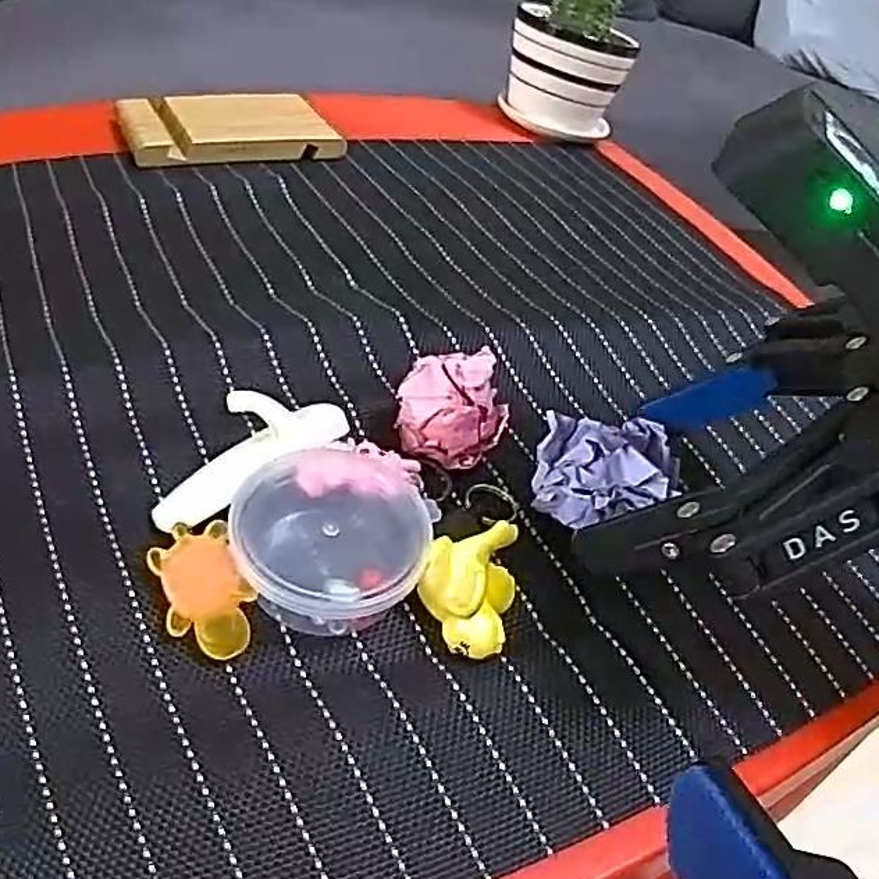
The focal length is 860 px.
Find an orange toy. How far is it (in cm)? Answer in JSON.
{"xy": [202, 579], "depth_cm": 24.9}
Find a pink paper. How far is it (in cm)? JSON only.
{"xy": [449, 404], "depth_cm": 29.1}
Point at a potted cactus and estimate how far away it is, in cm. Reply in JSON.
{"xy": [573, 57], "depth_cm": 51.5}
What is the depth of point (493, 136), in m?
0.560
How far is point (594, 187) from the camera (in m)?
0.531
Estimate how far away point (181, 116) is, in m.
0.468
